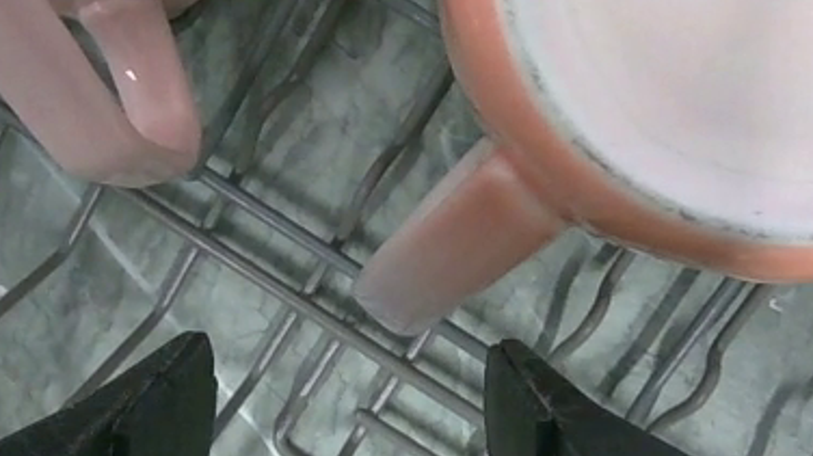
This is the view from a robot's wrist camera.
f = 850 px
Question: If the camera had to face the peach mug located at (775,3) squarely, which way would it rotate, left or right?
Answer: right

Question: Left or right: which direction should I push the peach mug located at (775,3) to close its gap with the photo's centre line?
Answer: left

